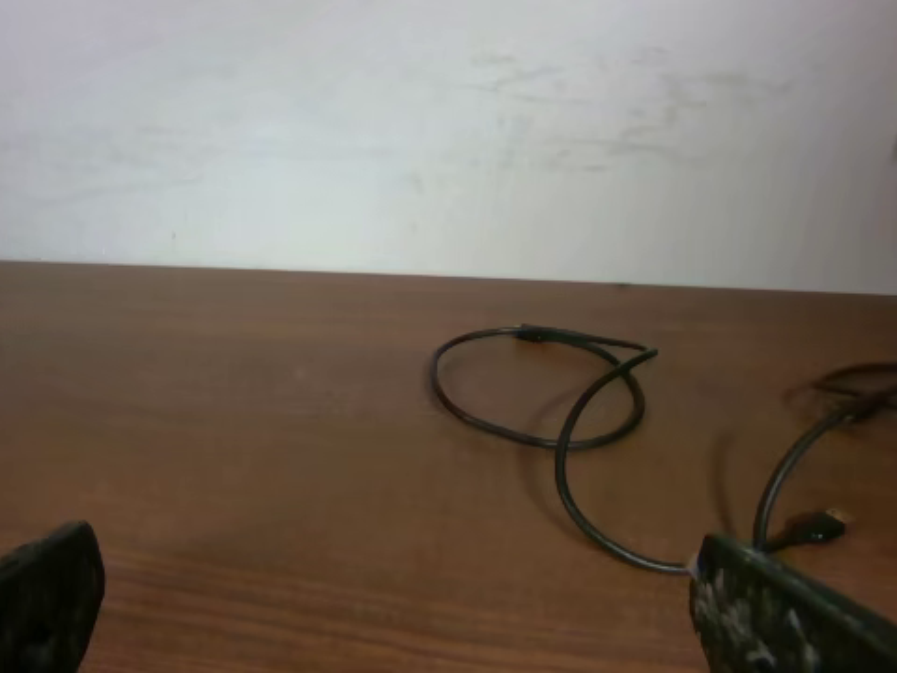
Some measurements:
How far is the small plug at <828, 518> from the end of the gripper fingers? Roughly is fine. The gap is 33 centimetres.
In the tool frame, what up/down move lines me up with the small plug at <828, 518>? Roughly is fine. It's 15 centimetres down in the gripper's frame.
